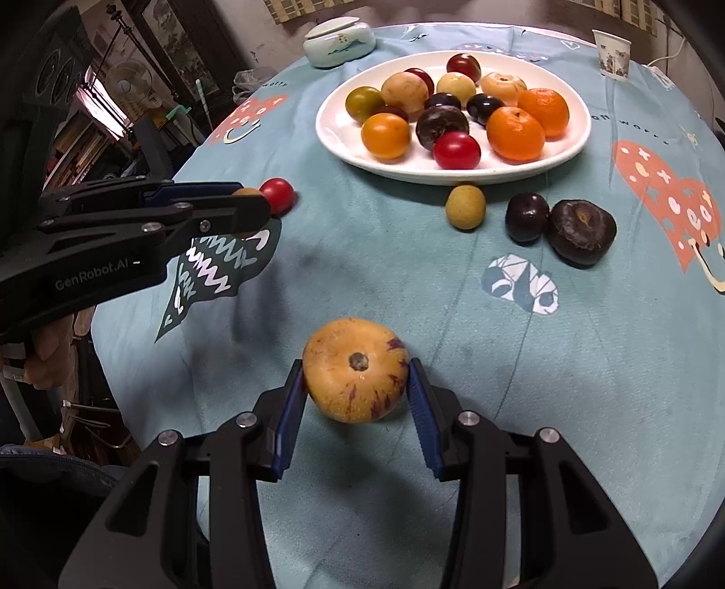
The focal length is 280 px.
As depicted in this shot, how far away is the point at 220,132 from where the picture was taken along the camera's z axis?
37.2cm

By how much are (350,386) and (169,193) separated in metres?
0.128

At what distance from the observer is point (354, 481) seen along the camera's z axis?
0.118 metres

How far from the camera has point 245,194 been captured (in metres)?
0.120

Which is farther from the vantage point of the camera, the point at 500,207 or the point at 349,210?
the point at 349,210

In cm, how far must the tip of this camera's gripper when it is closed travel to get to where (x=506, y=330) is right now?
7.8

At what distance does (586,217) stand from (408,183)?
0.126 m

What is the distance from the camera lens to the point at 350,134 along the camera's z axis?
23.2 centimetres

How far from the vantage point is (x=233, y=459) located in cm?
5.6

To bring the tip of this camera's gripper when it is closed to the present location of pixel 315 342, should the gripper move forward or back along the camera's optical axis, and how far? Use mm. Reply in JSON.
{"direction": "back", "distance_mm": 19}

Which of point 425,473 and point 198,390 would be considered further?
point 198,390

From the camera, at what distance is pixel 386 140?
180mm

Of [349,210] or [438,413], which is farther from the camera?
[349,210]

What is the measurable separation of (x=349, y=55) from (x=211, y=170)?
0.315m

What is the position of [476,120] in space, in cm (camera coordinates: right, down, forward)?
(10.1, -15.1, 18.9)

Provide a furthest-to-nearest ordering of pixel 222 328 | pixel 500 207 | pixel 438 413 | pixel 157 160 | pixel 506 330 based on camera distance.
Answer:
pixel 157 160
pixel 222 328
pixel 500 207
pixel 506 330
pixel 438 413

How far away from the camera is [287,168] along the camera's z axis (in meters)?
0.248

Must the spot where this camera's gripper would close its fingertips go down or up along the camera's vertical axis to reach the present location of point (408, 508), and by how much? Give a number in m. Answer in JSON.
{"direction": "down", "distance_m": 0.066}

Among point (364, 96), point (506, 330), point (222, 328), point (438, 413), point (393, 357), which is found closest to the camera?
point (438, 413)

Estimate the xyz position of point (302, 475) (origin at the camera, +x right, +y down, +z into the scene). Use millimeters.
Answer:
(-31, 97, 126)

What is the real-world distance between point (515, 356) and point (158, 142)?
2.192 m

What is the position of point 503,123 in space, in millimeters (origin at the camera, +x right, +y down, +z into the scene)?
(98, -118, 145)

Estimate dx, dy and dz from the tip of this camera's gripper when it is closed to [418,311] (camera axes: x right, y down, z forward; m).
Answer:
(0.031, -0.028, 0.020)

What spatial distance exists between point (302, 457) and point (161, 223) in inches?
5.15

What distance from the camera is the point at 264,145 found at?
291mm

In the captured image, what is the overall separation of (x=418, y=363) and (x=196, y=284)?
0.194 meters

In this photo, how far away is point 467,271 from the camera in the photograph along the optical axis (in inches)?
5.97
